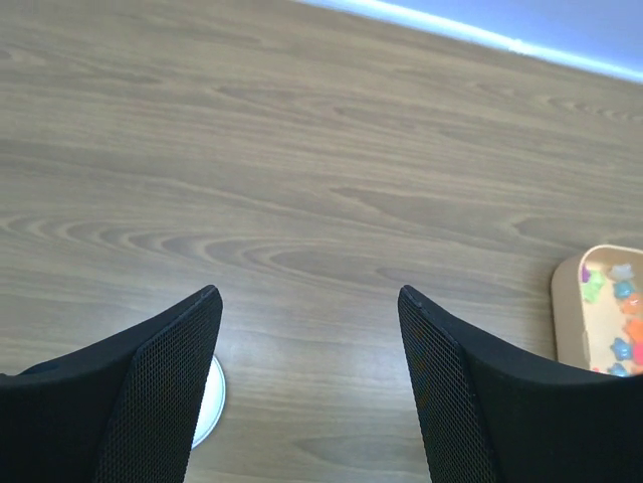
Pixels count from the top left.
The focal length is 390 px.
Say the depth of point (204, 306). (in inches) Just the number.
5.2
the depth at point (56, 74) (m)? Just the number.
0.370
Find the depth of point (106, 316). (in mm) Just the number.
308
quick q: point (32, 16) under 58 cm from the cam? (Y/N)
Y
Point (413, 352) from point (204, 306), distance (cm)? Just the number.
7.1
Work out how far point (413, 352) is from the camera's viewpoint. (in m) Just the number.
0.129
